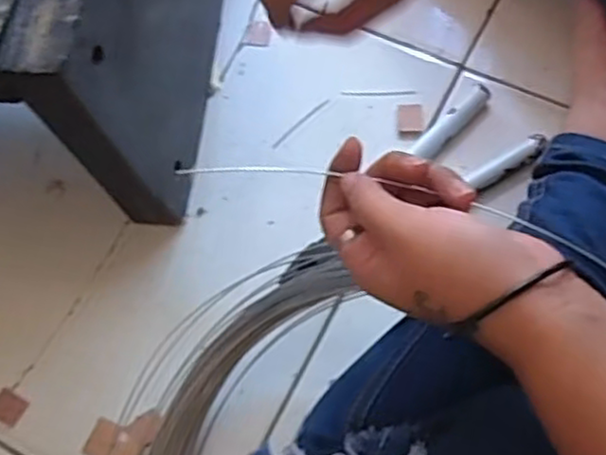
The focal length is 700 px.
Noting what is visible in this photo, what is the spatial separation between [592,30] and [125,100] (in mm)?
349

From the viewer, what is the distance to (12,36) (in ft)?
1.205

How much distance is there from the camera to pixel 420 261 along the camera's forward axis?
278mm

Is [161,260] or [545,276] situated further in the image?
[161,260]

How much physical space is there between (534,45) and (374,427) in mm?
374

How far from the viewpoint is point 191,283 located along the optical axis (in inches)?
20.75

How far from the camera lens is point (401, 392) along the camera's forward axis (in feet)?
1.159

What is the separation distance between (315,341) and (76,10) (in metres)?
0.265

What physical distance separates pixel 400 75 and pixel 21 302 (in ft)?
1.096

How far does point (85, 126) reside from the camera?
399 millimetres

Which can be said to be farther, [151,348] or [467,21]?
[467,21]

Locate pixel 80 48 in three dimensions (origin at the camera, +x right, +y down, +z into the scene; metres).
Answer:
(-0.114, -0.093, 0.374)

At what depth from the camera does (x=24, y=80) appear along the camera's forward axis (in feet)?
1.190

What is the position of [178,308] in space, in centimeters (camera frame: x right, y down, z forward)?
(-8.7, 5.6, 52.3)

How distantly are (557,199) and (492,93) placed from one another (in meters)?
0.137

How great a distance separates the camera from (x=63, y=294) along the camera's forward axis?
0.539 metres

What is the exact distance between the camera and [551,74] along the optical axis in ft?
1.807

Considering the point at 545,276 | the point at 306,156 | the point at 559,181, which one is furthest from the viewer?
the point at 306,156

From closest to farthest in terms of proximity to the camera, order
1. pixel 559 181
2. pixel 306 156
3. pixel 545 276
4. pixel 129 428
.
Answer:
pixel 545 276
pixel 559 181
pixel 129 428
pixel 306 156

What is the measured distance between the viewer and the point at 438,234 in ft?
0.915

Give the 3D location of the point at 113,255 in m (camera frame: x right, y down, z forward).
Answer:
(-0.138, 0.019, 0.543)

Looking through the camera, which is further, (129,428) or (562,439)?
(129,428)
